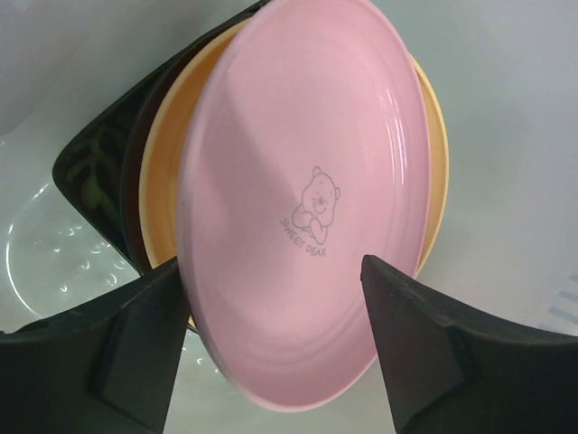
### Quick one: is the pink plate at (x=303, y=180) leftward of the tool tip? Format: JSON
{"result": false}

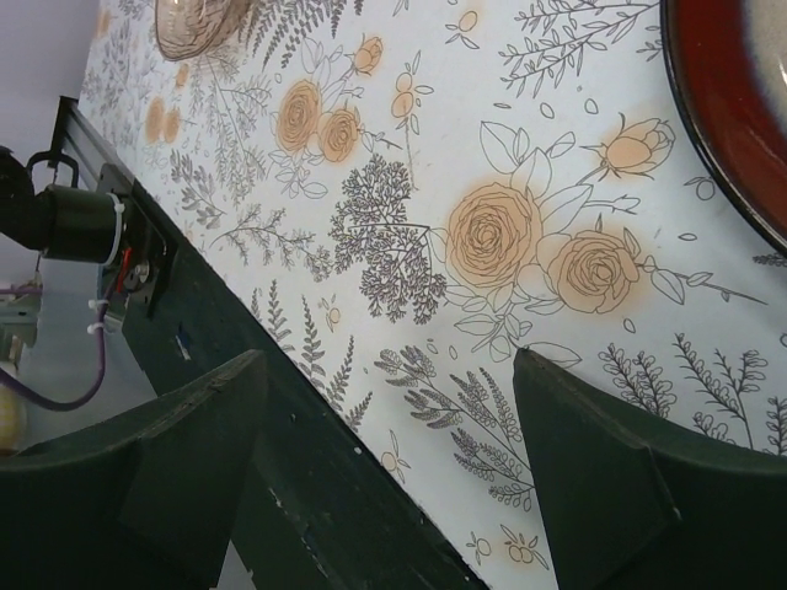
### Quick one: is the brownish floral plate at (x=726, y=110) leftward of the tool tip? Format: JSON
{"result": false}

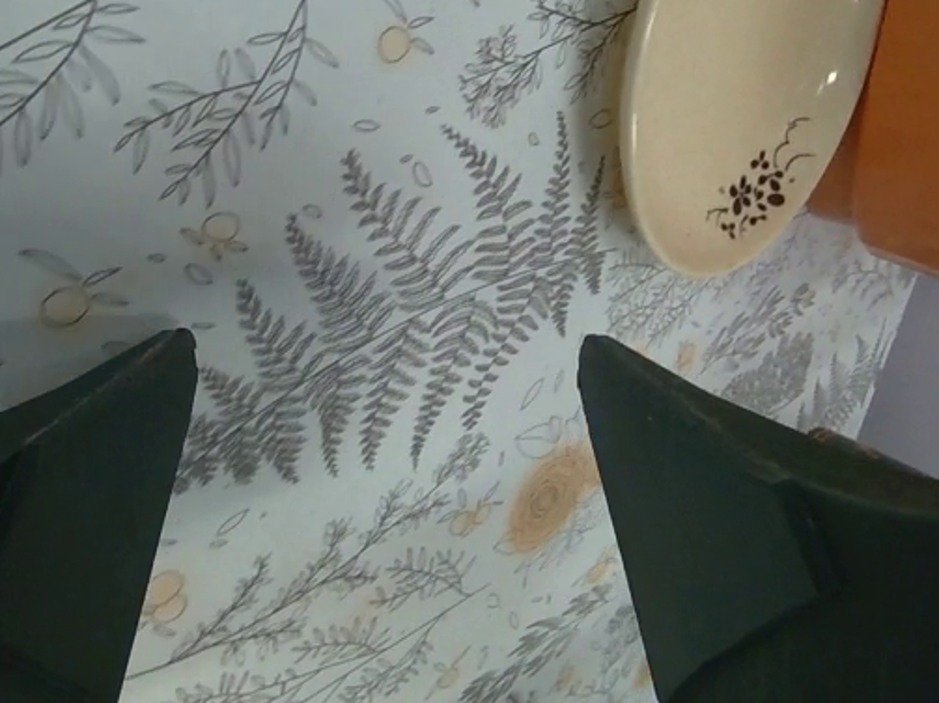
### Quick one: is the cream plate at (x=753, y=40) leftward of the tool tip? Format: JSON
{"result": false}

